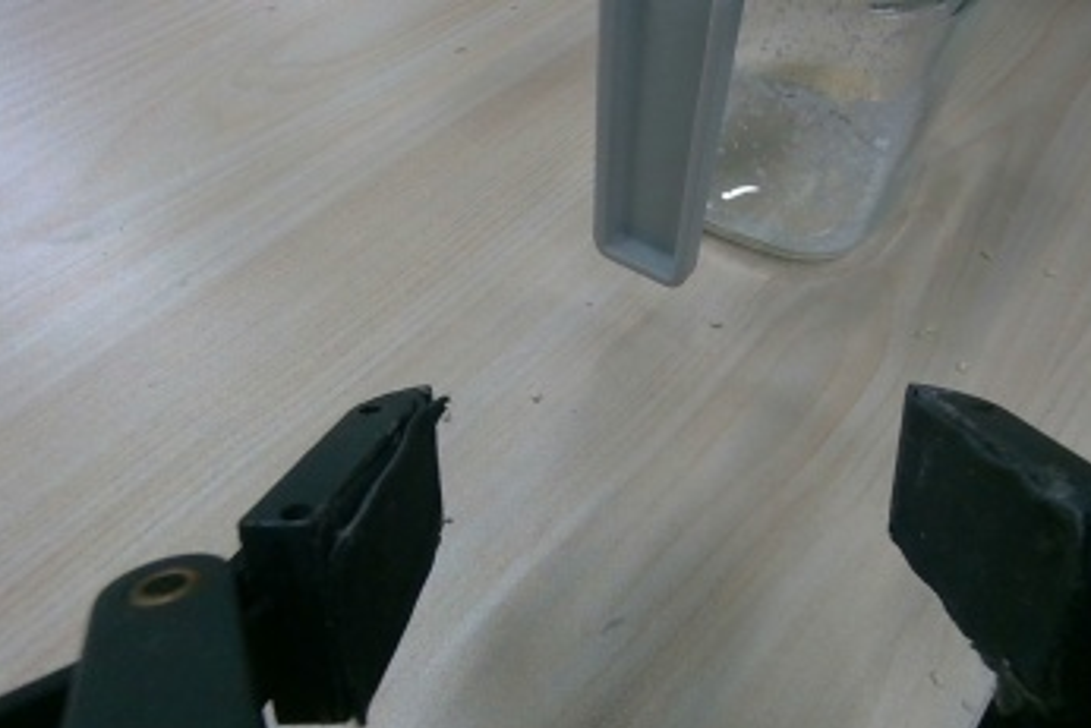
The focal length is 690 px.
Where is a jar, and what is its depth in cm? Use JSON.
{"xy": [821, 133], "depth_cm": 19.3}
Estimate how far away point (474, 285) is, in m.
0.172
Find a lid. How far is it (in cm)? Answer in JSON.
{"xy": [663, 133], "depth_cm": 12.0}
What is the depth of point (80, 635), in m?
0.125
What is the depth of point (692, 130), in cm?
11.7
